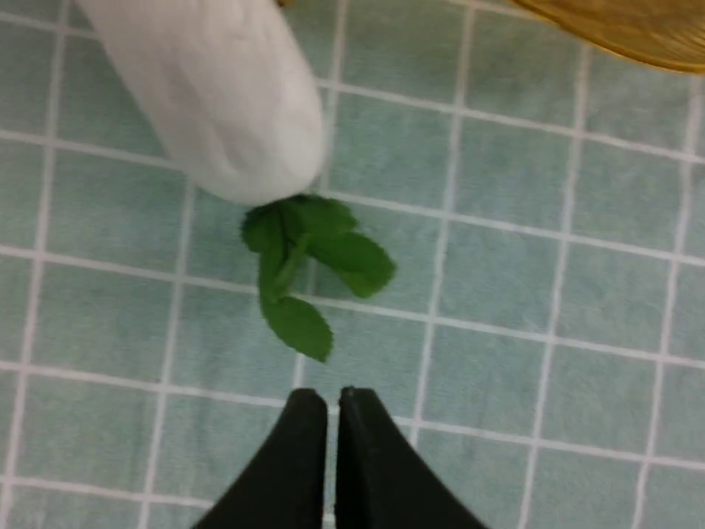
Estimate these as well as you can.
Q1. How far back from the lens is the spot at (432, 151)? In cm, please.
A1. Looks like 25.3 centimetres.

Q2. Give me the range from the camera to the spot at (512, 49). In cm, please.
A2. Somewhere near 26.0 centimetres.

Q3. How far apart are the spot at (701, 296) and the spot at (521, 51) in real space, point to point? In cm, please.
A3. 12.3 centimetres or so.

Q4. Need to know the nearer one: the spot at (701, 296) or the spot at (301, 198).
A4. That would be the spot at (301, 198).

